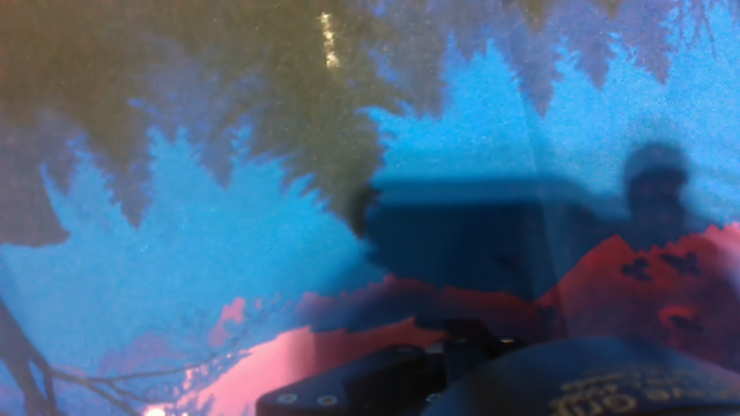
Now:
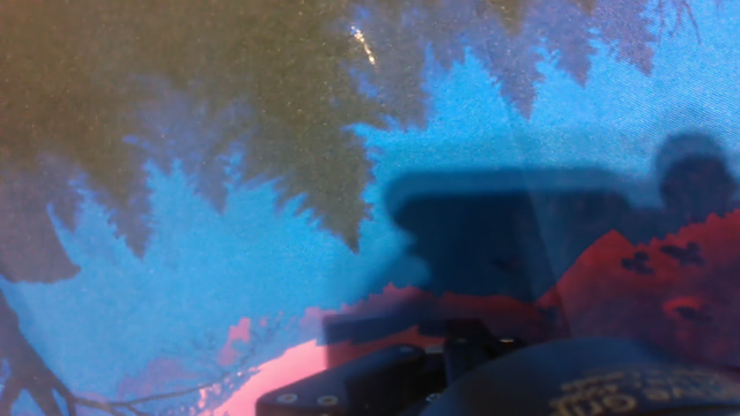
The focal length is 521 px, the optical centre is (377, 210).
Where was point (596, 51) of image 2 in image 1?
[615, 56]
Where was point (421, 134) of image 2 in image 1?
[435, 123]
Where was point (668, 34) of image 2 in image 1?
[686, 45]
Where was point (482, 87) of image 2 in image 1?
[501, 81]
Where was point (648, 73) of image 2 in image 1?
[662, 82]
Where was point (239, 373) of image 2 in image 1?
[229, 355]
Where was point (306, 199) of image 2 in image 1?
[314, 180]
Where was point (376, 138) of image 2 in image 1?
[390, 123]
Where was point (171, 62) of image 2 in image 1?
[187, 27]
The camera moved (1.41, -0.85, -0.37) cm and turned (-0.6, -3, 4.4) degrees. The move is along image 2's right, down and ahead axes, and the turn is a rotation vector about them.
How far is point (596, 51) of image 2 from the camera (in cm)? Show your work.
Match in image 1: (615, 56)
Lens distortion: small
Corrected for the turn = (615, 56) rotated by (0.6, 3, -4.4) degrees = (636, 27)
Disparity in x = 636 - 596 = 40 px
Pixels from centre = 636 - 377 = 259 px
Depth = (focal length · move right - pixels from centre · move ahead) / disparity = (521 · 1.41 - 259 · (-0.37)) / 40 = (734.61 - (-95.83)) / 40 = 830.44 / 40 = 20.8 cm
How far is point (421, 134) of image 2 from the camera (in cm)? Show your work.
Match in image 1: (435, 123)
Lens distortion: small
Corrected for the turn = (435, 123) rotated by (0.6, 3, -4.4) degrees = (456, 111)
Disparity in x = 456 - 421 = 35 px
Pixels from centre = 456 - 377 = 79 px
Depth = (focal length · move right - pixels from centre · move ahead) / disparity = (521 · 1.41 - 79 · (-0.37)) / 35 = (734.61 - (-29.23)) / 35 = 763.84 / 35 = 21.8 cm
